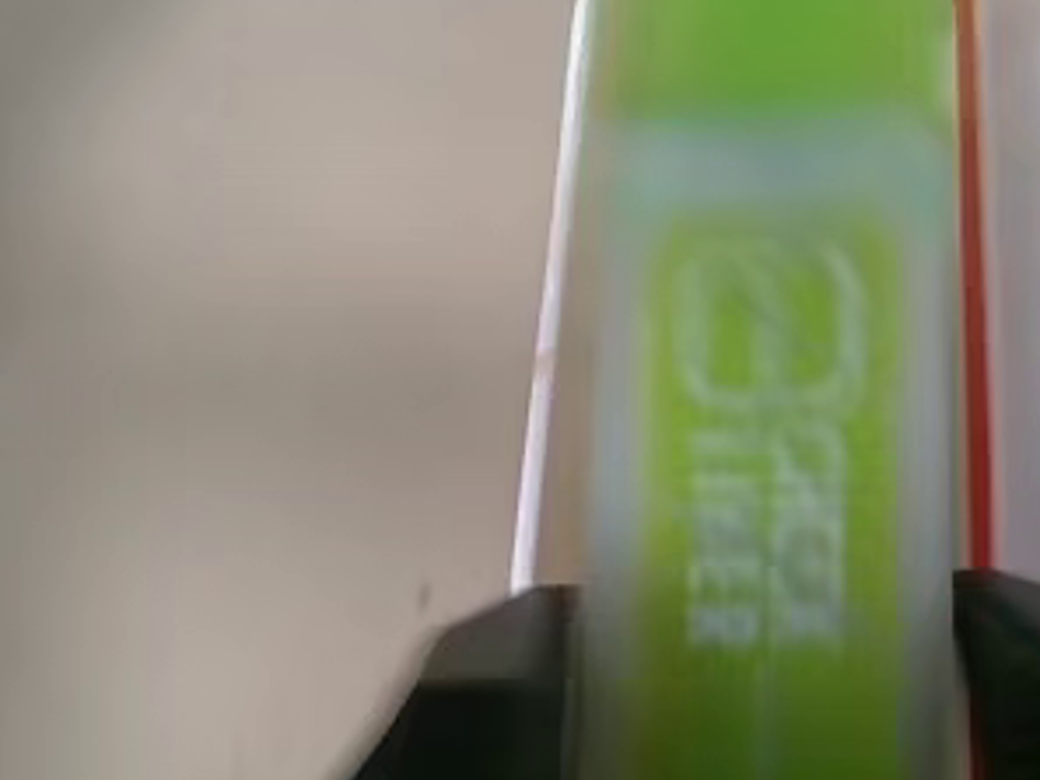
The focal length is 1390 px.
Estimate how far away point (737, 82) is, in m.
0.106
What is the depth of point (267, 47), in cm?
16.4
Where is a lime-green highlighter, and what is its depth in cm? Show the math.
Location: (768, 536)
Edge pixels: (593, 507), (950, 507)
Size in pixels = 950 - 593 = 357 px
Actual size ~ 2.5 cm
Depth = focal length * actual size / size in pixels = 1390 * 2.5 / 357 = 9.7 cm
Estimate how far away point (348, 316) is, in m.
0.150
